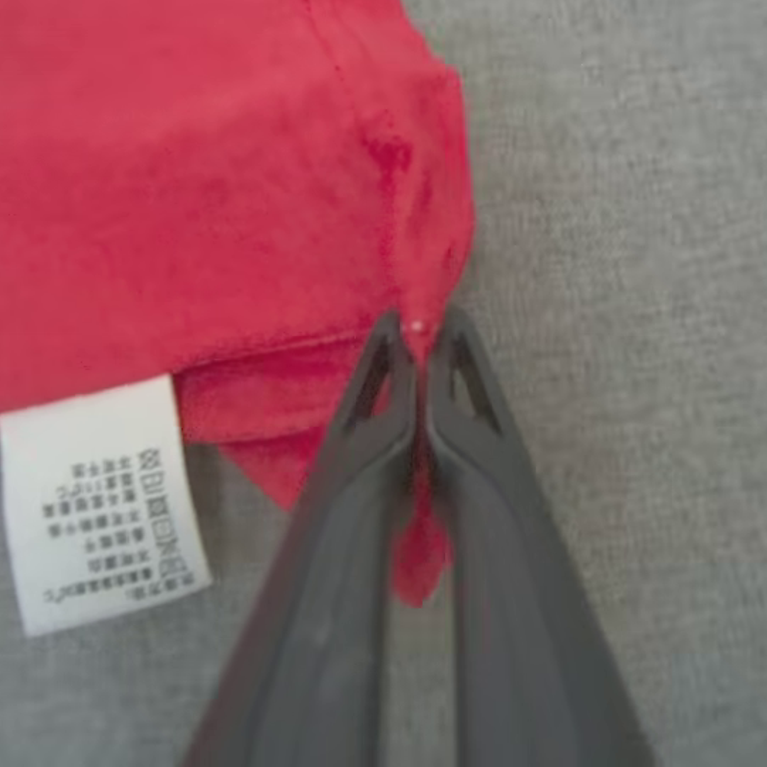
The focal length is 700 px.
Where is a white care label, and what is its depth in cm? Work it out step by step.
Pixel: (98, 501)
Edges: (74, 402), (120, 614)
Span in pixels = √((120 - 74)² + (614 - 402)²) = 217 px
Actual span ≈ 3.1 cm
Depth = focal length × actual span / span in pixels = 700 × 3.1 / 217 = 10.0 cm
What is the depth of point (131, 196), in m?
0.113
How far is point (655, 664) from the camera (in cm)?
10.0
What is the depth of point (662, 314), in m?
0.112
